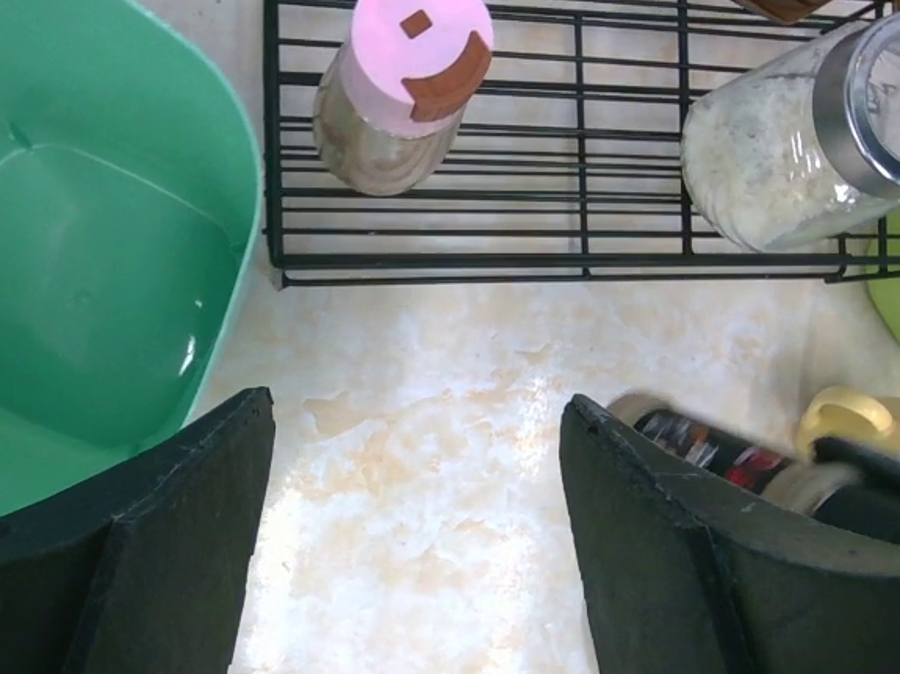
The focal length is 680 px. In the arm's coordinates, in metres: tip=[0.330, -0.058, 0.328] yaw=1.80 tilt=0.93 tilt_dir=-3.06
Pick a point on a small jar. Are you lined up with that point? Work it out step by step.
Small jar: at (849, 129)
Spot straight below the gripper: (322, 373)
Error right in the image ≈ 0.177 m
Error up in the image ≈ 0.096 m
Image right, in the arm's axes = (cos(yaw), sin(yaw)) = (cos(1.80), sin(1.80)) = (-0.227, 0.974)
Image up, in the arm's axes = (-sin(yaw), cos(yaw)) = (-0.974, -0.227)
Move = error right × image right + error up × image up = 0.177 × (-0.227, 0.974) + 0.096 × (-0.974, -0.227) = (-0.134, 0.151) m
Goal = tip + move = (0.330, -0.058) + (-0.134, 0.151) = (0.196, 0.093) m
Length of the move = √((-0.134)² + 0.151²) = 0.202 m
Lined up (within 0.02 m)? 0.202 ≥ 0.02, so no
